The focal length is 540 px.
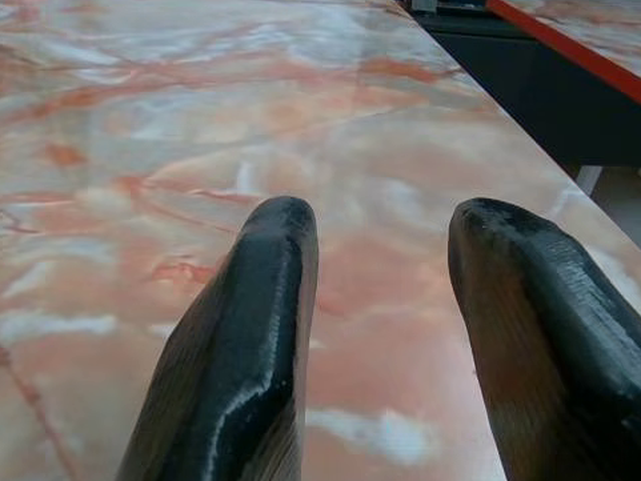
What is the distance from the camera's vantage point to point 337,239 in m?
0.228

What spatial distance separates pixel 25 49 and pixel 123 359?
0.331 metres

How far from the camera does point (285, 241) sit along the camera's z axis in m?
0.075

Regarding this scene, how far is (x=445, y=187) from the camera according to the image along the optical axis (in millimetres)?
274

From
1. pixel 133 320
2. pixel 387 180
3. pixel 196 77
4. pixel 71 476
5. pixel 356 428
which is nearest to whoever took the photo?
pixel 71 476

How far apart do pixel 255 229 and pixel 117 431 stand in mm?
96

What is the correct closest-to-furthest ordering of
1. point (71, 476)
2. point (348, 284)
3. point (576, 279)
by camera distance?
1. point (576, 279)
2. point (71, 476)
3. point (348, 284)

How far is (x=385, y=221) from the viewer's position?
0.242 meters

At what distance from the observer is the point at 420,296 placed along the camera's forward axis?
0.667 feet

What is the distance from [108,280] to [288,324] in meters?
0.152

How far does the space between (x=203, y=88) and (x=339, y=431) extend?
0.271 metres

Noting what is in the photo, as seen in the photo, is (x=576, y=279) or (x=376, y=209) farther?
(x=376, y=209)

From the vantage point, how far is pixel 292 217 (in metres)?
0.085

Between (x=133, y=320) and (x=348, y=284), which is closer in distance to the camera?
(x=133, y=320)

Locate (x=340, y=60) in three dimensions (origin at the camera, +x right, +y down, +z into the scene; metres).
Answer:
(0.016, -0.148, 0.436)

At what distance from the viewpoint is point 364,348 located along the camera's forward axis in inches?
7.03

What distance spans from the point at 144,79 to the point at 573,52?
1.471 ft

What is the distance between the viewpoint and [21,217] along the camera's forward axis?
0.220m

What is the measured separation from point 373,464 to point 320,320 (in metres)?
0.055

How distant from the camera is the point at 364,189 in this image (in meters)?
0.264

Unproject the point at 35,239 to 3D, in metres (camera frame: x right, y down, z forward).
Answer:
(-0.115, -0.001, 0.209)

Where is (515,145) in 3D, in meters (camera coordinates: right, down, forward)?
(0.117, -0.058, 0.326)

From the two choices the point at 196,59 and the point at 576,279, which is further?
the point at 196,59
